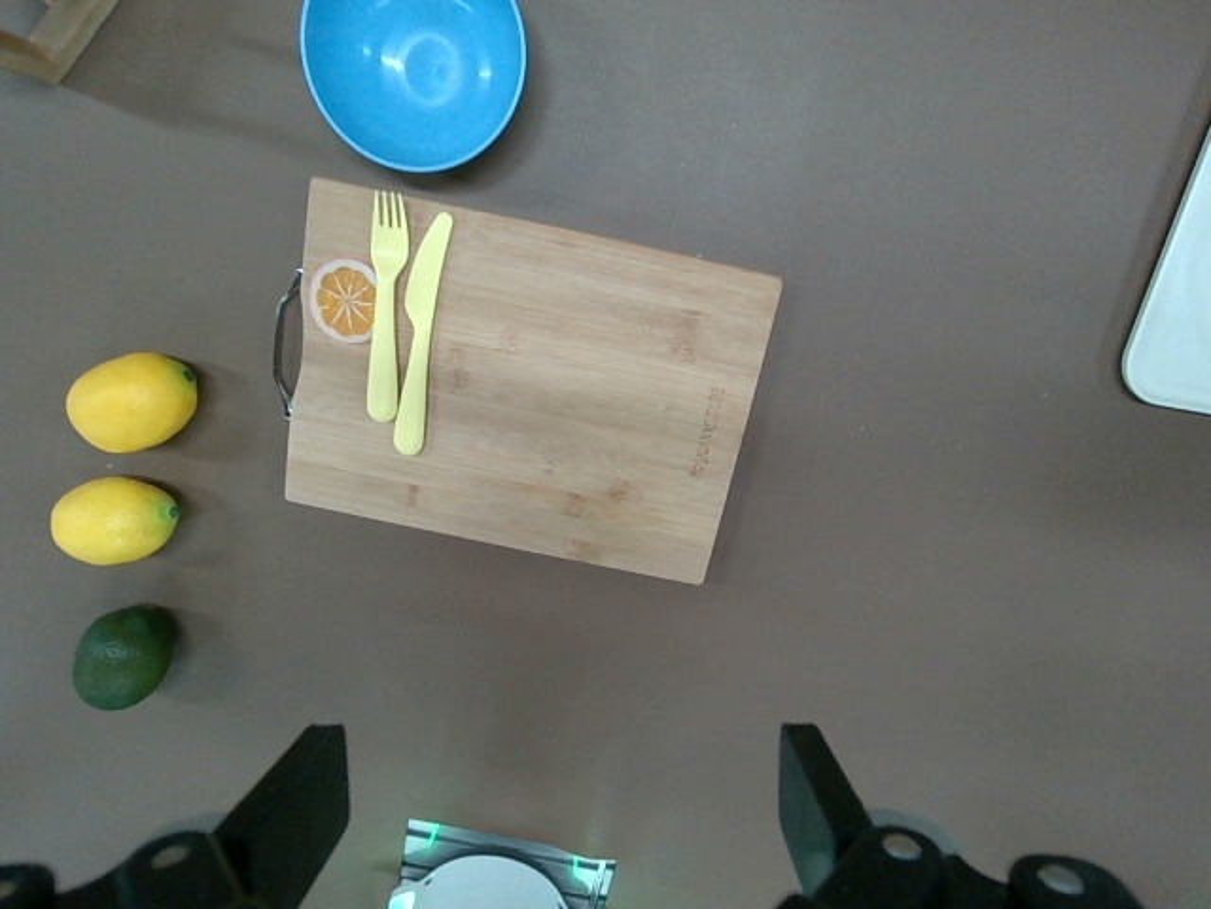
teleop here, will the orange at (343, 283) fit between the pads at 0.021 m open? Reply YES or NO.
NO
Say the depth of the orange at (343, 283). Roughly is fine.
~0.51 m
